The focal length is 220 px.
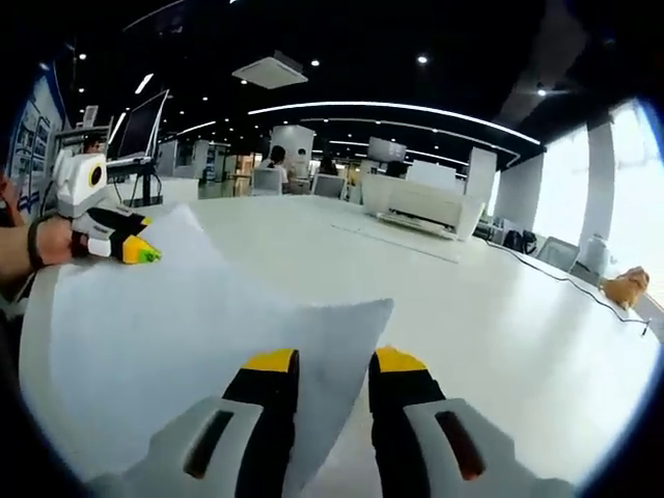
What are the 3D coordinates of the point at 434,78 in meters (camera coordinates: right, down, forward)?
(1.531, -2.624, 2.243)

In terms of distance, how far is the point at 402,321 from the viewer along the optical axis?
6.89 inches

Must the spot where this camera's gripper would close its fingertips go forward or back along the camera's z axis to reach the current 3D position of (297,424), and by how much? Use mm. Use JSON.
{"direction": "back", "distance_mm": 51}

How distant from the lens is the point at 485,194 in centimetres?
428.2

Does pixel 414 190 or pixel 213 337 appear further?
pixel 414 190

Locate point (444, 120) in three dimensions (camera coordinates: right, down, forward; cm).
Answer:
(244.8, -287.6, 369.5)

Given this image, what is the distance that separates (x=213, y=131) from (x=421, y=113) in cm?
512.1

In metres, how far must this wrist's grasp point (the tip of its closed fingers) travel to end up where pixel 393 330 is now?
0.051

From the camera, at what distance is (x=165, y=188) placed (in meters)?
1.405

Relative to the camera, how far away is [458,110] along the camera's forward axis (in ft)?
9.388

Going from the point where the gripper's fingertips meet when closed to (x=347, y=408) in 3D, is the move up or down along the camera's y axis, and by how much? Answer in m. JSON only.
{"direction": "down", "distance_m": 0.023}

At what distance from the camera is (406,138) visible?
16.099 ft

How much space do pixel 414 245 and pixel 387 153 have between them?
2.964 metres

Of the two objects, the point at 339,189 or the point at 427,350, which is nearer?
the point at 427,350

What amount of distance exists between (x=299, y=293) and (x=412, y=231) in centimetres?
48.1

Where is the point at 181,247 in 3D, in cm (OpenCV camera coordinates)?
(-19.8, -0.6, 23.7)

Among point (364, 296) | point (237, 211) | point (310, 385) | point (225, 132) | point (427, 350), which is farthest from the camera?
point (225, 132)

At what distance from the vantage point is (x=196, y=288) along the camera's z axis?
0.535 ft

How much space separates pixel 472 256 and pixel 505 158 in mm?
5965

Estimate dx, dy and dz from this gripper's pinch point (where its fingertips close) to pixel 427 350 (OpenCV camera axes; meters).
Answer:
(0.060, 0.018, 0.013)

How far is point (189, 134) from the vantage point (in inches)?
172.32

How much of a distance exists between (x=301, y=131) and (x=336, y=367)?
18.583ft

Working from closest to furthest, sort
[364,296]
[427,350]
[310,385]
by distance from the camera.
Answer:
[310,385] < [427,350] < [364,296]

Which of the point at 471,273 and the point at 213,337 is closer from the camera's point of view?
the point at 213,337

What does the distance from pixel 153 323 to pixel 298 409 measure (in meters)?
0.114

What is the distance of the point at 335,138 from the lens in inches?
204.53

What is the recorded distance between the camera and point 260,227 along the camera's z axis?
386 mm
